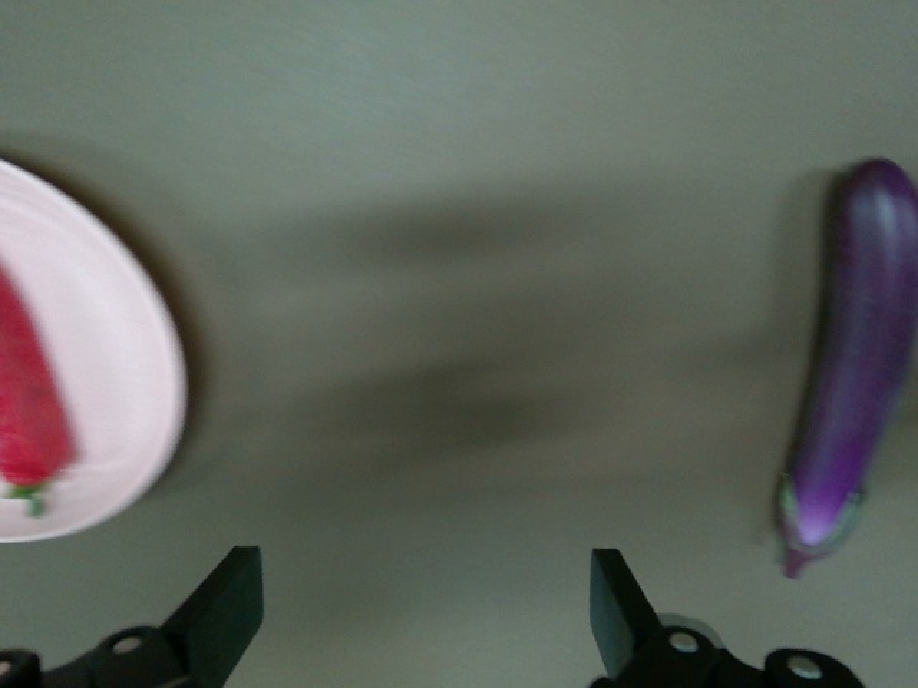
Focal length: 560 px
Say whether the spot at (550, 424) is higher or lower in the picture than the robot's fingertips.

Higher

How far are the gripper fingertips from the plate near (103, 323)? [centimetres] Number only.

21.1

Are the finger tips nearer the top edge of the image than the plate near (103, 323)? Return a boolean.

False

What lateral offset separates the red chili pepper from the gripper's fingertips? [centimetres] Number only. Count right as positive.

-20.5

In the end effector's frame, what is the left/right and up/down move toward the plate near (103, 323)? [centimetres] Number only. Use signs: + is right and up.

-16.6, 6.6

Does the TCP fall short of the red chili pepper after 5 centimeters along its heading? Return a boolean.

True

